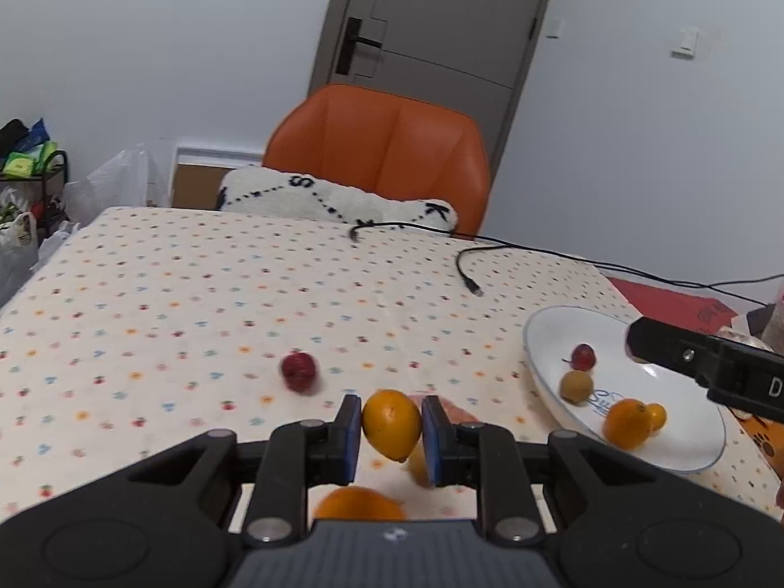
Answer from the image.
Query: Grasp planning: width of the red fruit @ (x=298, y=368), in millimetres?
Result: About 22 mm.
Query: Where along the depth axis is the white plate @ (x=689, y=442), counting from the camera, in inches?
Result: About 10.8 in.
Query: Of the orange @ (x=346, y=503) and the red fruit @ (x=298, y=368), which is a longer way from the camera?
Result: The red fruit.
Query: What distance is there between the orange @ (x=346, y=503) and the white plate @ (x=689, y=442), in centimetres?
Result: About 29.0 cm.
